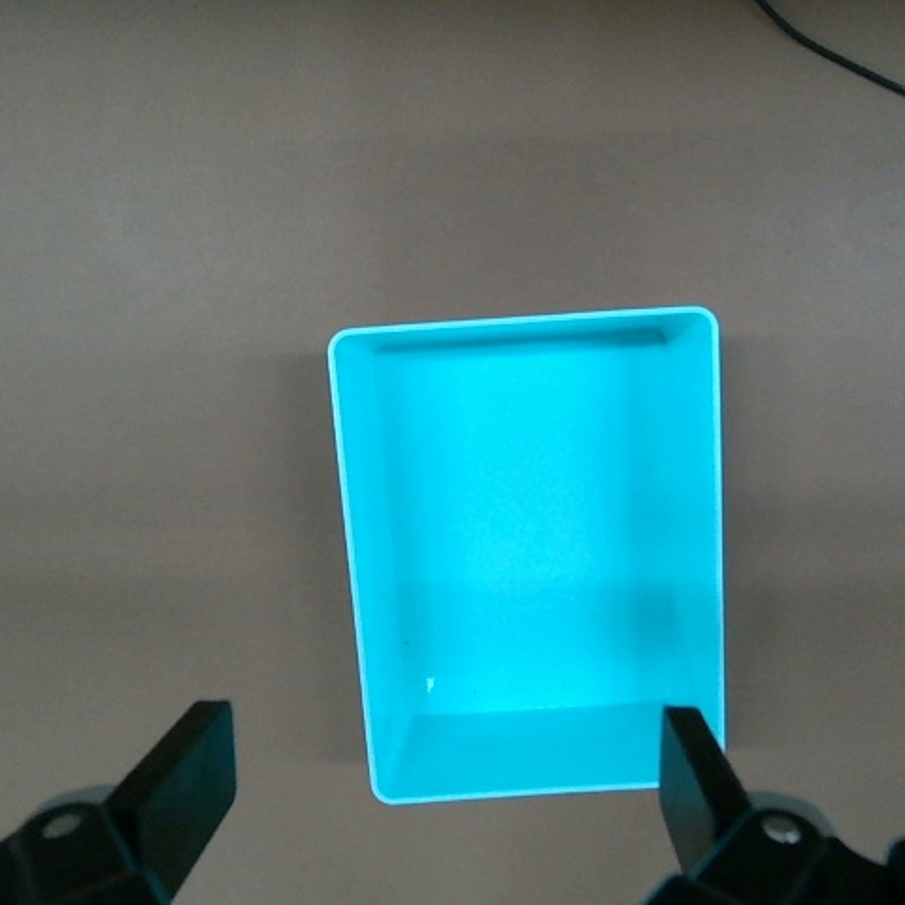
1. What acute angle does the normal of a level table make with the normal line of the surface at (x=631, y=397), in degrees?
1°
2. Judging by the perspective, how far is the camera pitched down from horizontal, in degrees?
81°
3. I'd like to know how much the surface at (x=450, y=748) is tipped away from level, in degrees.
86°
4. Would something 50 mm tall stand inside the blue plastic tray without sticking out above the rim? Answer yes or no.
Yes
